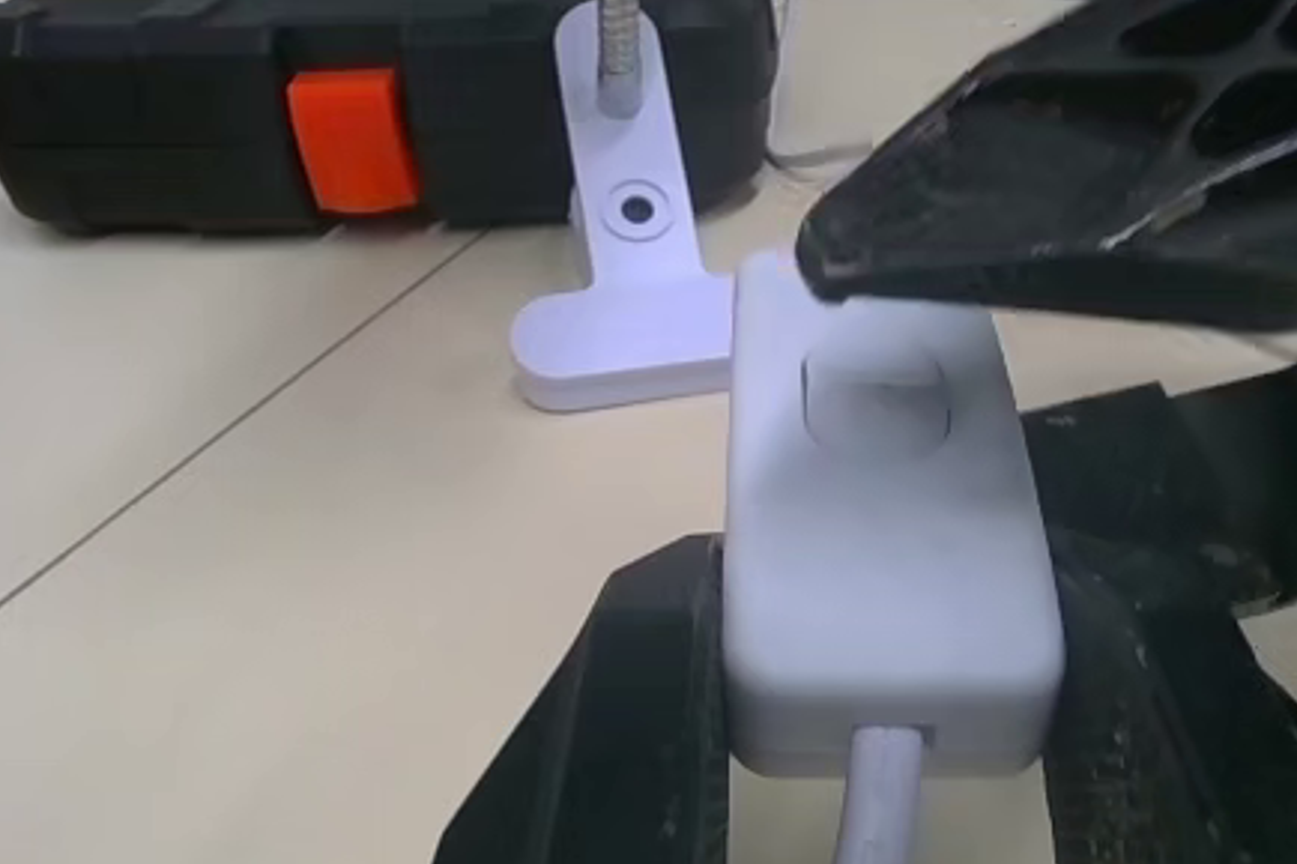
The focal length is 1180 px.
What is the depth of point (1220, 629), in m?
0.074
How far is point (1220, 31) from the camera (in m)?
0.074
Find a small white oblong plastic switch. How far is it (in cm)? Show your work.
Position in the image: (874, 506)
Opposite edges: (730, 713), (1053, 713)
Size in pixels = 1053 - 730 = 323 px
True size ~ 2.2 cm
Distance = focal length * true size / size in pixels = 1180 * 2.2 / 323 = 8.0 cm
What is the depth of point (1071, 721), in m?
0.080
